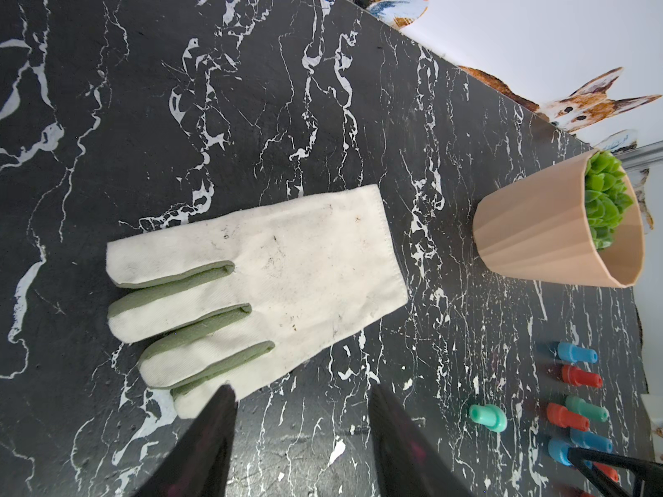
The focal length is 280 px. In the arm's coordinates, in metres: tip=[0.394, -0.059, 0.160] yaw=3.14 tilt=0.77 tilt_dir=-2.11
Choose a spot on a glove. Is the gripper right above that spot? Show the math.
Glove: pixel (261, 275)
Spot straight below the gripper: (228, 342)
Error right in the picture ≈ 0.025 m
Error up in the picture ≈ 0.049 m
Picture right, in the arm's axes = (cos(yaw), sin(yaw)) = (cos(3.14), sin(3.14)) = (-1.000, 0.002)
Picture up, in the arm's axes = (-sin(yaw), cos(yaw)) = (-0.002, -1.000)
Move = error right · picture right + error up · picture up = 0.025 · (-1.000, 0.002) + 0.049 · (-0.002, -1.000) = (-0.025, -0.049) m
New position = tip + move = (0.394, -0.059) + (-0.025, -0.049) = (0.369, -0.108) m
Length of the move = √((-0.025)² + (-0.049)²) = 0.055 m
Lined up (within 0.02 m)? 0.055 ≥ 0.02, so no
